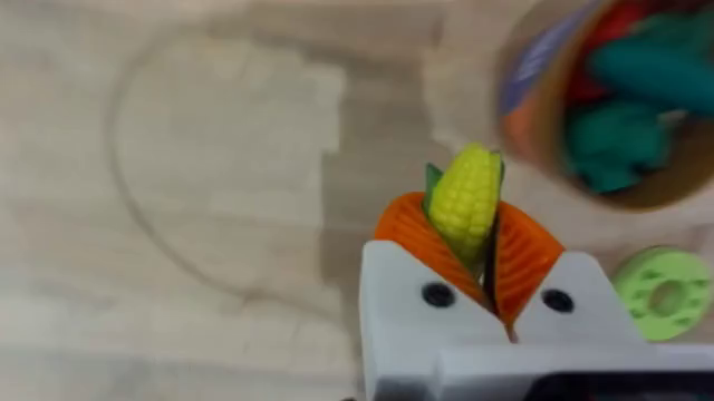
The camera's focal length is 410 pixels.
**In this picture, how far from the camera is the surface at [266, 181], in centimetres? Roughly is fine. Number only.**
34

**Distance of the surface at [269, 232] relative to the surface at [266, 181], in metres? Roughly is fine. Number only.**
0.04

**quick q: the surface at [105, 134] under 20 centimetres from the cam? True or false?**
false

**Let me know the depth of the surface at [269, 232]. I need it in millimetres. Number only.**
347

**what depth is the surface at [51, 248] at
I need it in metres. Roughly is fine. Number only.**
0.33

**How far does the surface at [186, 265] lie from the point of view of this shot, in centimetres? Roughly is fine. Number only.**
35

